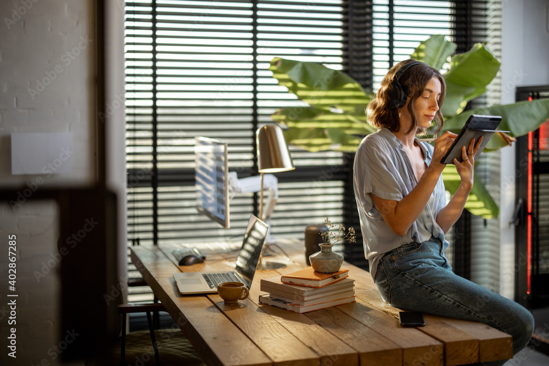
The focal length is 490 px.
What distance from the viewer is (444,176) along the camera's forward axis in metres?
3.03

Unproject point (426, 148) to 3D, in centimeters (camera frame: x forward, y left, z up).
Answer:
(199, -61, 14)

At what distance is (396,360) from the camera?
1.33 metres

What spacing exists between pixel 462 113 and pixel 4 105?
261 centimetres

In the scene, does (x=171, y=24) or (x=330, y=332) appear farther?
(x=171, y=24)

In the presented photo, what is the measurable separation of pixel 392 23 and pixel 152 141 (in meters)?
1.95

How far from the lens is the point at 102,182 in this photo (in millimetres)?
2916

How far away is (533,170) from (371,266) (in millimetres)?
2336

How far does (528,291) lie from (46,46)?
360cm

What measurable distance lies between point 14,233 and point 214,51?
5.59 feet

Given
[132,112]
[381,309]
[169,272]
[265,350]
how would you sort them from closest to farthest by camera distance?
[265,350] → [381,309] → [169,272] → [132,112]

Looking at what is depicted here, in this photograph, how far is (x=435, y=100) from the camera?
1.81 m

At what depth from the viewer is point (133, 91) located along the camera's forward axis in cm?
324

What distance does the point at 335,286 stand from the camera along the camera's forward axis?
1.73 metres

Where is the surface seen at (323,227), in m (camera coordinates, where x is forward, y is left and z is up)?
(2.48, -0.25, -0.23)

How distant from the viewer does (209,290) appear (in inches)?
74.8

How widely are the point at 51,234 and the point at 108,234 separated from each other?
32 cm

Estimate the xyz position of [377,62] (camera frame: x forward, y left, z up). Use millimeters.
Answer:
(3684, -766, 895)

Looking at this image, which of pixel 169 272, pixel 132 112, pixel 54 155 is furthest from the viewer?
pixel 132 112

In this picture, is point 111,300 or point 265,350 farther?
point 111,300

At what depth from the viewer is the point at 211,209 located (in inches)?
108

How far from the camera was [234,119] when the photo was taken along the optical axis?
11.4 ft
